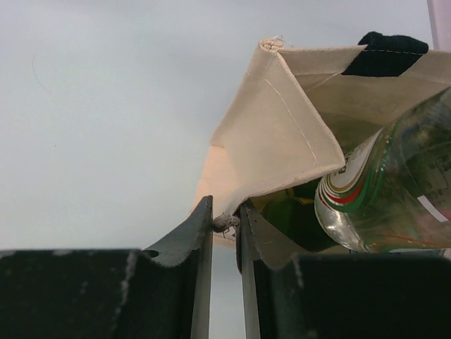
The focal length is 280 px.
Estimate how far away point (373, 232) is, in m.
0.150
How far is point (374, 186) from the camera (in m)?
0.137
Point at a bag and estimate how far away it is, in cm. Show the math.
Position in the image: (306, 105)
Endpoints: (289, 48), (339, 168)
Size in the image = sqrt((339 - 289)^2 + (168 - 48)^2) = 130 px
Real size: about 6.7 cm
Depth = focal length * real size / size in the image = 280 * 6.7 / 130 = 14.4 cm
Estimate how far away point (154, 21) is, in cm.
39.5
